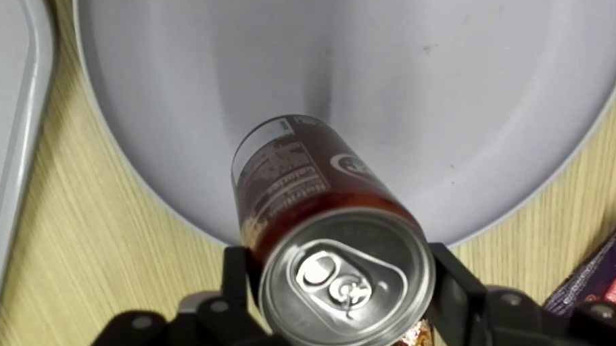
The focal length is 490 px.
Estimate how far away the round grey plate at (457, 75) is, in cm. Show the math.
Actual span: about 25.5 cm
Edge pixels: (103, 112), (602, 112)
Span in the image = 602 - 103 = 499 px
Distance = focal length * actual span / span in the image = 490 * 25.5 / 499 = 25.0 cm
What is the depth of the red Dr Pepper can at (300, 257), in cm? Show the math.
Actual span: about 5.2 cm
Edge pixels: (256, 298), (381, 184)
Span in the image = sqrt((381 - 256)^2 + (298 - 184)^2) = 169 px
Distance = focal length * actual span / span in the image = 490 * 5.2 / 169 = 15.1 cm
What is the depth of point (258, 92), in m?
0.267
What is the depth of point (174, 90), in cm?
27.2
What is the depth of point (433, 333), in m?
0.311
